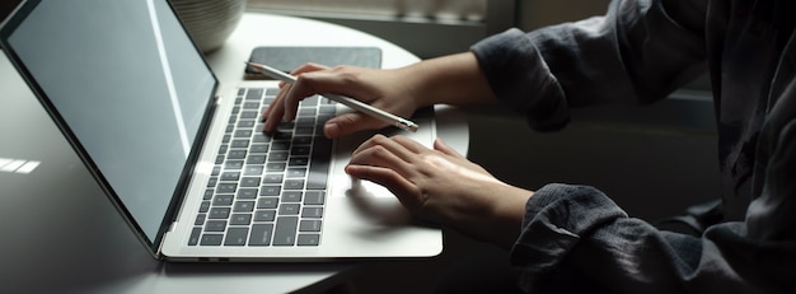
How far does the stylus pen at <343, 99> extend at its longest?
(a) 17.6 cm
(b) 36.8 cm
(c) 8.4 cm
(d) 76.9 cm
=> a
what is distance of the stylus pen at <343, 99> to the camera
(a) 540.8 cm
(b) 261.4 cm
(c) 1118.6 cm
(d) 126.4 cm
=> d
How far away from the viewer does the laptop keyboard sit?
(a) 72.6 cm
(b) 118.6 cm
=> b
